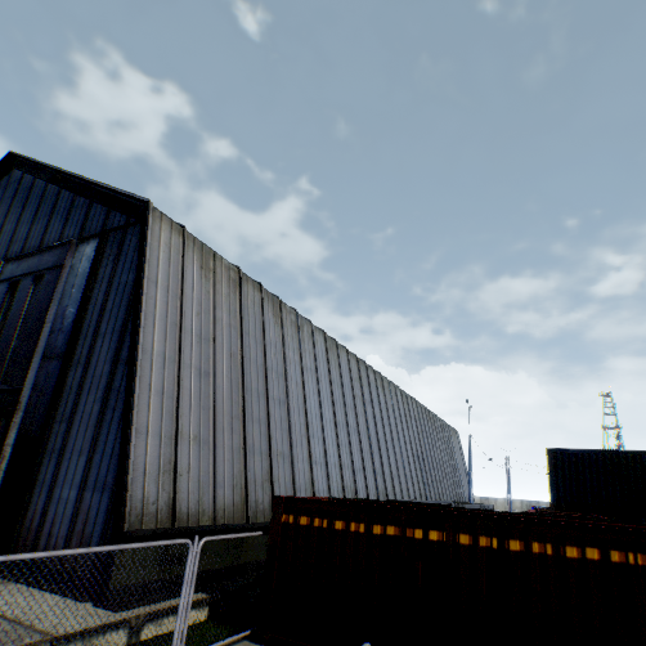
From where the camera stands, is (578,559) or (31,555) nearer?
(31,555)

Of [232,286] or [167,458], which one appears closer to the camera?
[167,458]

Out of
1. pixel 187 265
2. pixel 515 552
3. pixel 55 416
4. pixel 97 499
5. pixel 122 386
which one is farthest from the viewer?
pixel 187 265

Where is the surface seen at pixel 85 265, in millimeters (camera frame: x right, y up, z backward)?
(-8110, 1876, -14893)

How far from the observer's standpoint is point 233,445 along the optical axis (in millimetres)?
13324

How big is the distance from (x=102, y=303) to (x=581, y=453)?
2161 centimetres

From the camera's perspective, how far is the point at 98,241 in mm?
15080

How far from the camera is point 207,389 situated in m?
13.2

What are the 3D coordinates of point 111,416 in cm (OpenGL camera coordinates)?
(-570, -258, -1136)

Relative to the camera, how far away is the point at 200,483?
11583 mm

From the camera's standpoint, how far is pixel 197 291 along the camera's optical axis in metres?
14.4

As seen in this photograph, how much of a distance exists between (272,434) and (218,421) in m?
2.93

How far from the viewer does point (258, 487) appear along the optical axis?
44.9 feet

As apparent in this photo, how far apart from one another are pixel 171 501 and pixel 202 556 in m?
1.90

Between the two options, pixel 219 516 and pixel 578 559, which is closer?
pixel 578 559

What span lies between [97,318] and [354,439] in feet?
45.5

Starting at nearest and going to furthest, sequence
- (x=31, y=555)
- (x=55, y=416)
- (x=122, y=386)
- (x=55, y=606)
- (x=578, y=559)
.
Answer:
1. (x=31, y=555)
2. (x=578, y=559)
3. (x=55, y=606)
4. (x=122, y=386)
5. (x=55, y=416)

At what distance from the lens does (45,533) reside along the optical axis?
1088 cm

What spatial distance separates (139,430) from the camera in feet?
34.4

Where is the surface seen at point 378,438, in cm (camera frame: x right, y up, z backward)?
(351, -727, -2500)

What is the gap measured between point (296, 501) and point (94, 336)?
8.29 metres

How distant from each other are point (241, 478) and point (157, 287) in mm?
6474

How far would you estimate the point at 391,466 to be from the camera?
2581 centimetres
